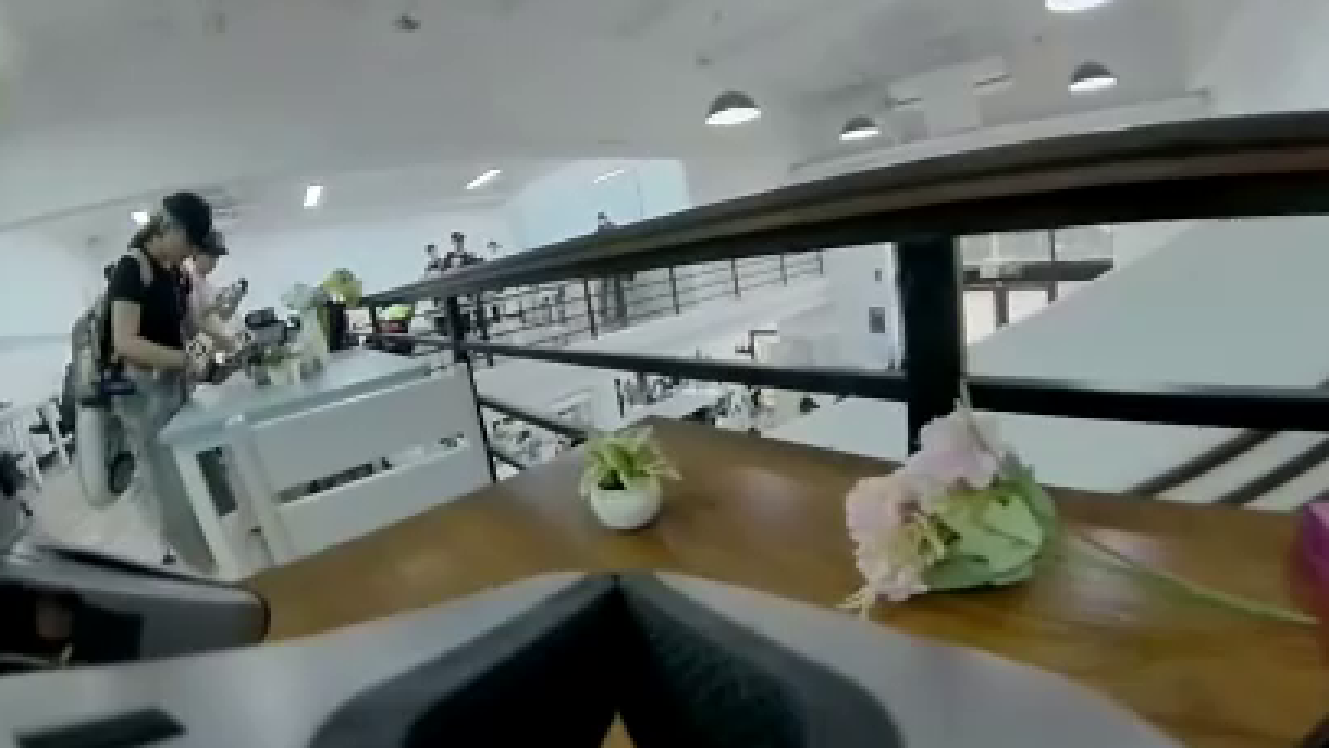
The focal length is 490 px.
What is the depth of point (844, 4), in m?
3.84
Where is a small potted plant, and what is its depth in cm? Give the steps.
Position in the image: (622, 465)
Endpoints: (598, 439), (652, 516)
Size in the image = √((652 − 598)² + (516 − 439)²) = 94 px
Actual size ≈ 8.3 cm
Distance = focal length × actual size ÷ size in the image = 490 × 8.3 ÷ 94 = 43.3 cm
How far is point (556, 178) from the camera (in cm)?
559.1
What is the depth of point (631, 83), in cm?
478.2
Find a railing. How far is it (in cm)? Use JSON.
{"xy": [994, 191], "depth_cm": 36.5}
